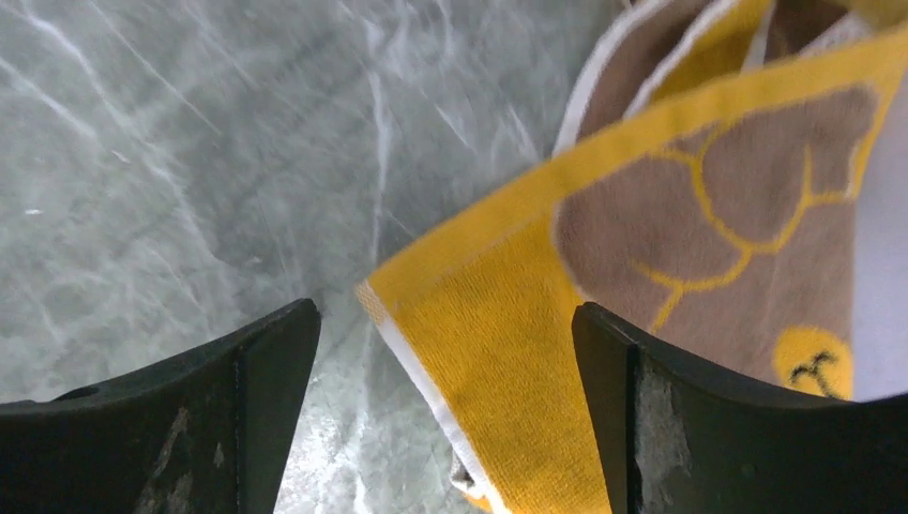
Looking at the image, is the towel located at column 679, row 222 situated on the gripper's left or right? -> From what I can see, right.
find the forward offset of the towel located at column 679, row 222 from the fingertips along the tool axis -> Around 3.5 centimetres to go.
